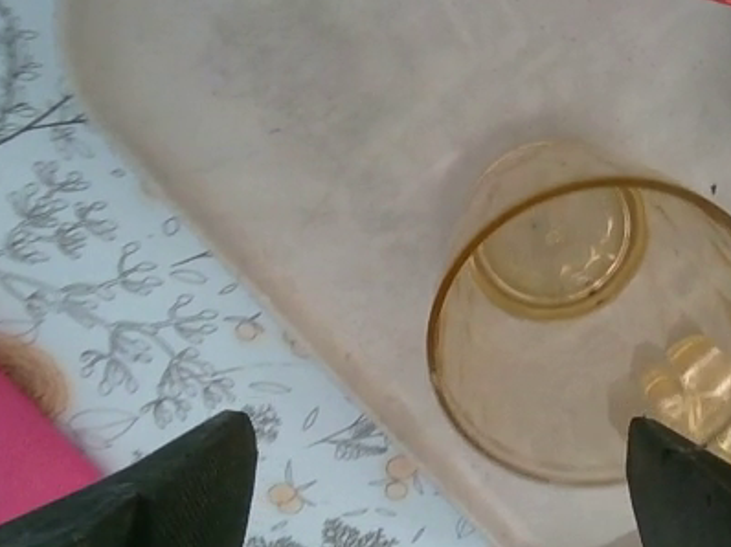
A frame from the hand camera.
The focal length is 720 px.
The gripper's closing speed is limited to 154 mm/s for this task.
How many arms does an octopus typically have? An octopus typically has eight arms.
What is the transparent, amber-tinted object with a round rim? A drinking glass
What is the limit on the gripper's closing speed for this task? The gripper's closing speed is limited to 154 mm/s.
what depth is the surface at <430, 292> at roughly 23.1cm
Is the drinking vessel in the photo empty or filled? The drinking vessel appears to be empty.
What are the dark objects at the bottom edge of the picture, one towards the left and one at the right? The gripper's fingers
